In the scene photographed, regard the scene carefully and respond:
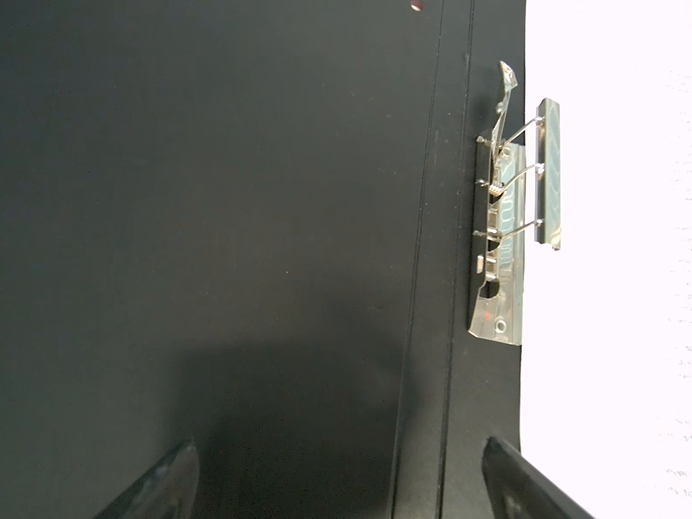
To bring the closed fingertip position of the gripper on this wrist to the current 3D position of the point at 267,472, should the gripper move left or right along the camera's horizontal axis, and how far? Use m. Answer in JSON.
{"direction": "left", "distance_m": 0.025}

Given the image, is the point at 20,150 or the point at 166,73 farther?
the point at 166,73

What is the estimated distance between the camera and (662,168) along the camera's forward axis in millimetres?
189

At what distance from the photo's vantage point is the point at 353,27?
0.161 meters

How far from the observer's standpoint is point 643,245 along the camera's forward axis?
169 millimetres

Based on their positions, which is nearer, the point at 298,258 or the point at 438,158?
the point at 298,258

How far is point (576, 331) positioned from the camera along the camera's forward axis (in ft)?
0.472

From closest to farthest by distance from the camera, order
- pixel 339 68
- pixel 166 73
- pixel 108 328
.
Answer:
pixel 108 328 < pixel 166 73 < pixel 339 68

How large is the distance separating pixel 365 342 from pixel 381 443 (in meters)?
0.036

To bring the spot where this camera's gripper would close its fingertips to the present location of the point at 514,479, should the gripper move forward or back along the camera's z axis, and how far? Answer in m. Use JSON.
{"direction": "back", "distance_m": 0.023}

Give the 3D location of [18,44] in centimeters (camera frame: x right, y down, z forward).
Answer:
(-13.2, -8.1, 12.0)

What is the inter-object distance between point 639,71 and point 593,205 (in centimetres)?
11.4

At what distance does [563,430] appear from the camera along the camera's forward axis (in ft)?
0.422

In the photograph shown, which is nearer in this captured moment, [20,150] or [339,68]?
[20,150]

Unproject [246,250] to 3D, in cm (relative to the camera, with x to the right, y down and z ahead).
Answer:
(-4.1, -0.3, 12.0)

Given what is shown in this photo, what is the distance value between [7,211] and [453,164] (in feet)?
0.611

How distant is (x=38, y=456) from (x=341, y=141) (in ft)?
0.519

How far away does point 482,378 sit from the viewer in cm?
12.7

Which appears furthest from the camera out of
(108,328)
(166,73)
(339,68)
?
(339,68)

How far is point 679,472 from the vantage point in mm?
137

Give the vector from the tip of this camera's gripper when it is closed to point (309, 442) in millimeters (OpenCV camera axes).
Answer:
(-10, 7, 15)

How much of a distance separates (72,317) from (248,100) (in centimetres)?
10.8

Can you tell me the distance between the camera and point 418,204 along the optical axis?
0.467 feet

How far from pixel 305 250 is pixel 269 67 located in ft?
0.284

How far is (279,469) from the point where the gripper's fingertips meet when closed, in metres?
0.027

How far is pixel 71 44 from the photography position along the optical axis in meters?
0.125

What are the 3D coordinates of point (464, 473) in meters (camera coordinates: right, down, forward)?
(0.049, 0.082, 0.114)
